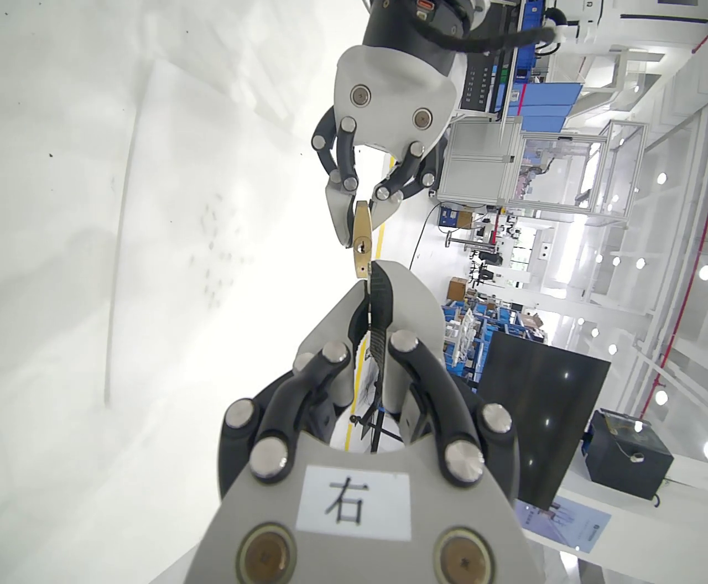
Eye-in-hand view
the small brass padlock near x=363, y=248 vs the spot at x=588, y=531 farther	the spot at x=588, y=531
